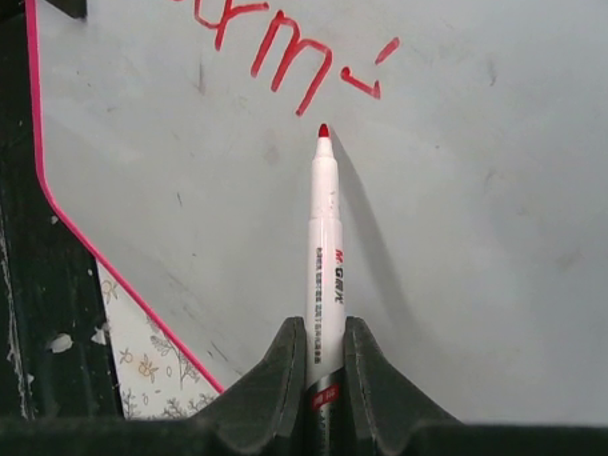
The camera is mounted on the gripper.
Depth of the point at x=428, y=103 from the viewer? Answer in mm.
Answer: Roughly 140mm.
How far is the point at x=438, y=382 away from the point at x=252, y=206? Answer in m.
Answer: It's about 0.096m.
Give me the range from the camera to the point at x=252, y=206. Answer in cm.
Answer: It's roughly 20.8cm from the lens.
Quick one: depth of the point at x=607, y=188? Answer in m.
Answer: I'd estimate 0.118m.
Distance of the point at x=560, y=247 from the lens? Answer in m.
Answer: Estimated at 0.130m.
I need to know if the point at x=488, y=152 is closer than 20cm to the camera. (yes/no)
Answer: yes
